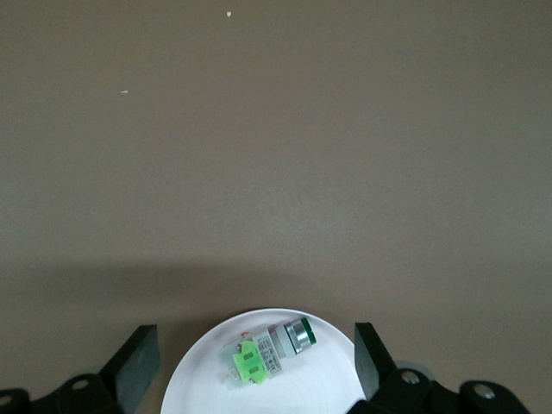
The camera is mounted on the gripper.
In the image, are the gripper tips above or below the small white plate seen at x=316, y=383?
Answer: above
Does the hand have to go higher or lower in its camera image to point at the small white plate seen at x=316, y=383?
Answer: down
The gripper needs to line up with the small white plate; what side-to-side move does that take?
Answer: right 47 millimetres
